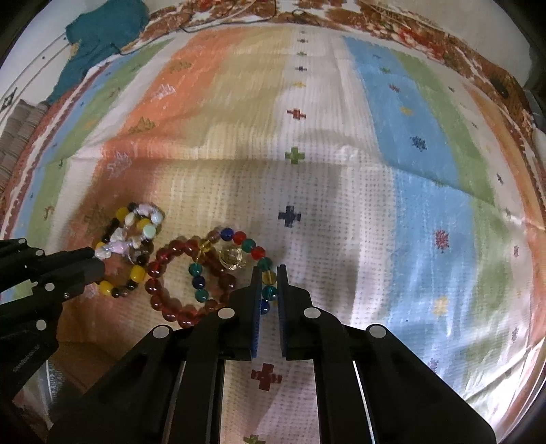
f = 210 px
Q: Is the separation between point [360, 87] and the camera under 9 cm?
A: nope
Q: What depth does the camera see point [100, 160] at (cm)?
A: 18.4 cm
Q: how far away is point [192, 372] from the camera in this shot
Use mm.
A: 47 mm
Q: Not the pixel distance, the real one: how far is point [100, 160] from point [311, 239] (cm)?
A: 25.7 cm
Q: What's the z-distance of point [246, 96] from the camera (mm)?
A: 206 mm
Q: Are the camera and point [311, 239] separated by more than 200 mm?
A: nope
